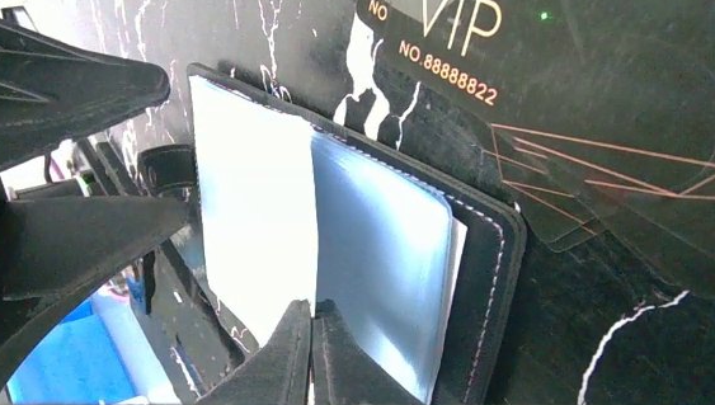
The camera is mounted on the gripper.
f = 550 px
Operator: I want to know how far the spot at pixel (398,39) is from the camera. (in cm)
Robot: 11.1 cm
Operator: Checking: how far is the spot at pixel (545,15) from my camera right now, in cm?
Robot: 8.6 cm
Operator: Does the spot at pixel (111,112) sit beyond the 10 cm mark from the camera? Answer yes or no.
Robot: yes
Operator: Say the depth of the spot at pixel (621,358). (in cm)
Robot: 10.6 cm
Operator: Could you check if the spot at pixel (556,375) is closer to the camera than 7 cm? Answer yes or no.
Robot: no
